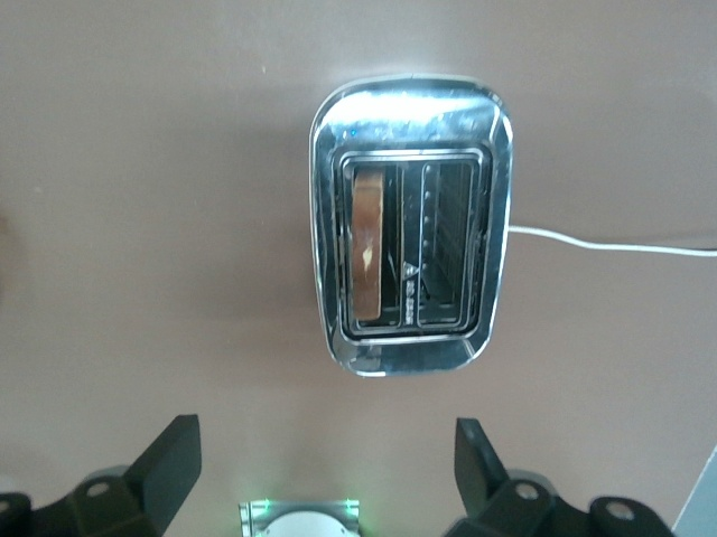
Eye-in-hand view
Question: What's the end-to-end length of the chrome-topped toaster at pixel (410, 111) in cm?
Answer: That's around 24.6 cm.

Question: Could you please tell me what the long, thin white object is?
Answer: It is a power cord.

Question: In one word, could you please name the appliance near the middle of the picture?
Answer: Toaster

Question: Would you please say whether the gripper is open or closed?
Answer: It is open.

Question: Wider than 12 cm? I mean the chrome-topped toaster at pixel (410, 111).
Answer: Yes.

